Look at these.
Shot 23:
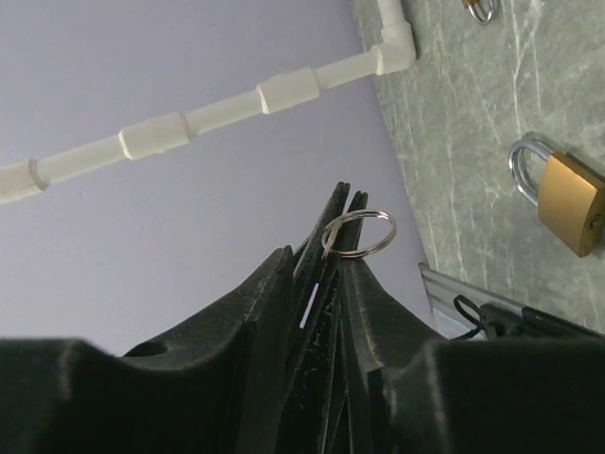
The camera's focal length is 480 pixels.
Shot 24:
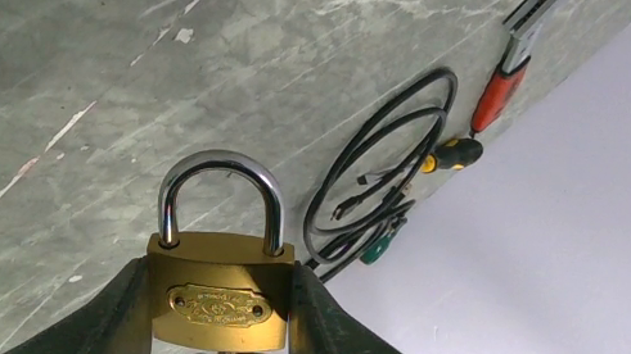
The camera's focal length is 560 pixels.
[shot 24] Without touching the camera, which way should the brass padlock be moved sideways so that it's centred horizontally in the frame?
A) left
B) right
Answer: B) right
